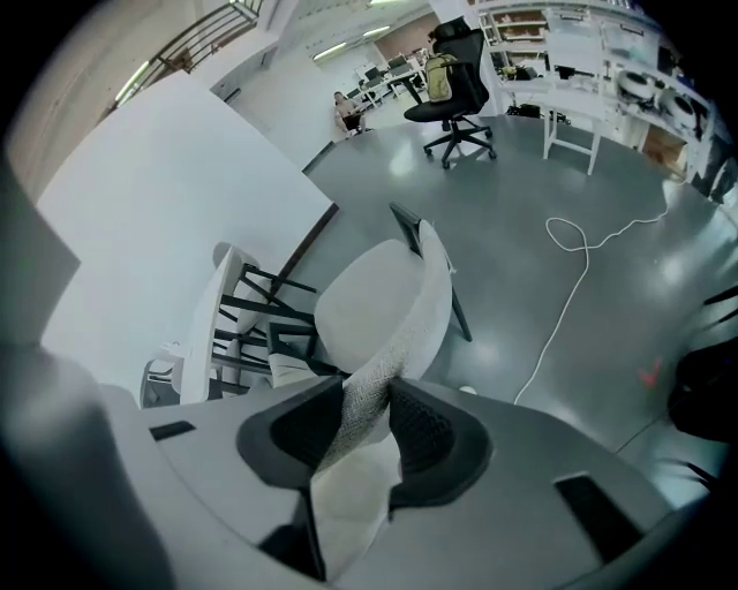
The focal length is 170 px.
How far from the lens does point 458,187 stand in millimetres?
1058

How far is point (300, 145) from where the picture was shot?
309.9 cm

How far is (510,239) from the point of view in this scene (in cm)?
75.8

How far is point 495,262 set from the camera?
771mm

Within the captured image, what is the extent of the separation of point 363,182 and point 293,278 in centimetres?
130.7

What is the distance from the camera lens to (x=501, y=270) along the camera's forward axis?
0.742 meters

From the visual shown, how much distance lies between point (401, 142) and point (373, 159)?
0.427m

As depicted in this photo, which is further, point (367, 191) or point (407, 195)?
point (367, 191)

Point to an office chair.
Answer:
(456, 69)

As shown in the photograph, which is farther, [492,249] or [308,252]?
[308,252]

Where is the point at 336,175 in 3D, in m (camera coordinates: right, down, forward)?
(-0.490, -1.747, 2.299)

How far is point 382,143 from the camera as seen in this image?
2.024m

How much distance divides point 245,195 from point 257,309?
1.097 m

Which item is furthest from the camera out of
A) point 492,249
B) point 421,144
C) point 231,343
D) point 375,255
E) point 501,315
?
point 421,144

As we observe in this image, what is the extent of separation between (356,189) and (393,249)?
5.191 ft

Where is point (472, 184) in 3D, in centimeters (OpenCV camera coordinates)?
(72.2, -75.3, 100.1)

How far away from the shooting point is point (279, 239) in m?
1.582

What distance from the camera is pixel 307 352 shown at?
1.193m
